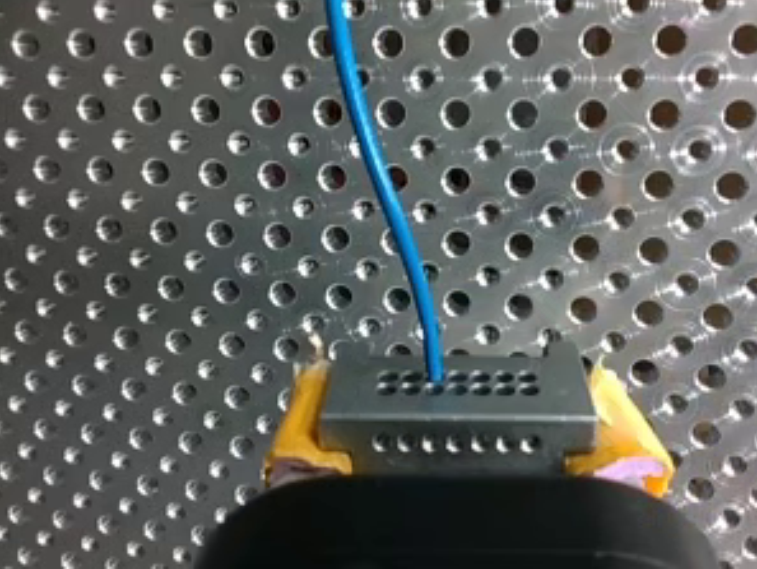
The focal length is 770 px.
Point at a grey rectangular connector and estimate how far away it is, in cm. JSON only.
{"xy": [498, 422], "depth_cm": 11.0}
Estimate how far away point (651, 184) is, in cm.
22.9
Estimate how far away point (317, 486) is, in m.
0.084
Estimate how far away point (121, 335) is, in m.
0.278
